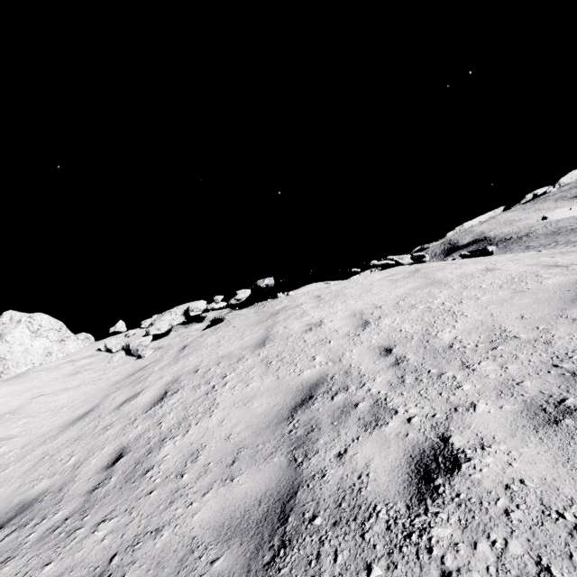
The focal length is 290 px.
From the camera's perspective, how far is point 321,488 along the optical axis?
86.8 inches

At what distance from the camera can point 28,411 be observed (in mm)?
7168

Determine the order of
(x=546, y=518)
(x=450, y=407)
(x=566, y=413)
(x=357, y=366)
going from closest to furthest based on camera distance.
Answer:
(x=546, y=518) → (x=566, y=413) → (x=450, y=407) → (x=357, y=366)

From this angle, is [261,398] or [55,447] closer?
[261,398]

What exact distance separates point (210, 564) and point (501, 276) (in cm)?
619

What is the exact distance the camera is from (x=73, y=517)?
3.21m

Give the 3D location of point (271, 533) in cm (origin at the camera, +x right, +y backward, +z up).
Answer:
(-11, -198, -168)

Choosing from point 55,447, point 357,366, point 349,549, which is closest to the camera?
point 349,549

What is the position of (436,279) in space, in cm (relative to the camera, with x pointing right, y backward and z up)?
(346, -674, 20)

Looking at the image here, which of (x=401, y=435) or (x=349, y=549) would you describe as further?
(x=401, y=435)

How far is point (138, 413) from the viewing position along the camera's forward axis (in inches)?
203

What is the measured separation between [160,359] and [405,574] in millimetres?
7834

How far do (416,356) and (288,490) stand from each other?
2.38 metres

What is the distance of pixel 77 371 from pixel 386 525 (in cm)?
1081

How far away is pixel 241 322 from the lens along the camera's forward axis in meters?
8.44

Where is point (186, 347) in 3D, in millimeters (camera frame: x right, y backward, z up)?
(-2901, -8180, -1674)

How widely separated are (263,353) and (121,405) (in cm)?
310

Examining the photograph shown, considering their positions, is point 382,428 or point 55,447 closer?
point 382,428

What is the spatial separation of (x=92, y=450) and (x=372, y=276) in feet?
26.2

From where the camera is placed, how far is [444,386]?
2.94 meters

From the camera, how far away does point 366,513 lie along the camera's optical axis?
1.84 metres

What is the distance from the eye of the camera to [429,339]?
4141mm

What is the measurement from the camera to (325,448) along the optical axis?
8.74 feet
